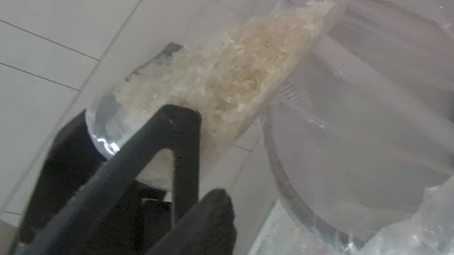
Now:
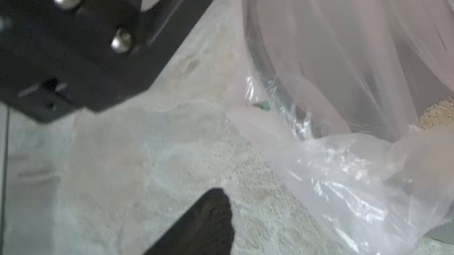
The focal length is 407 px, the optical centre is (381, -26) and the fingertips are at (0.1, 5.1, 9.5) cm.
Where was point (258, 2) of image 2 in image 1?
[282, 164]
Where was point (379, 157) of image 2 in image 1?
[404, 238]
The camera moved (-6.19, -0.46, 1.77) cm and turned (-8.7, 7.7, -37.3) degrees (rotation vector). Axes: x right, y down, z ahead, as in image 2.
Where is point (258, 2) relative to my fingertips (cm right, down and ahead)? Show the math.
In image 1: (282, 164)
Lens distortion: small, but non-square pixels can throw off triangulation
Estimated depth ≈ 22.7 cm
Right of the camera ≈ -6.9 cm
Down from the camera ≈ 1.4 cm
Offset = (right, down, depth) - fingertips = (-6.9, 1.4, 22.7) - (0.1, 5.1, 9.5) = (-7.0, -3.7, 13.2) cm
If I closed now, would that point be between the fingertips? no
